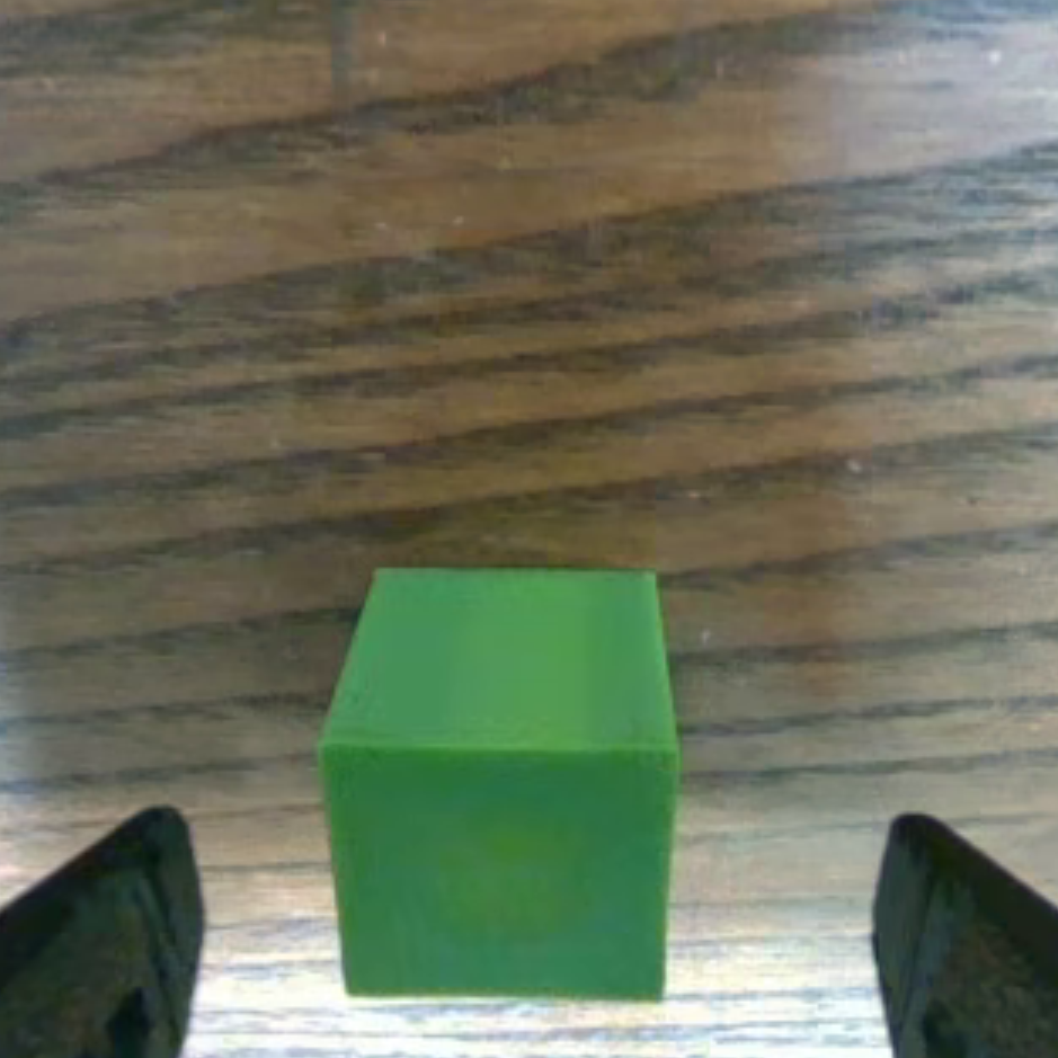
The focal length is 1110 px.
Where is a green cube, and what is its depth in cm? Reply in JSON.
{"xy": [498, 735], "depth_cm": 8.1}
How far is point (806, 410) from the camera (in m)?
0.094
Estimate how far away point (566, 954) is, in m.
0.086
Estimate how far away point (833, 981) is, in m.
0.123
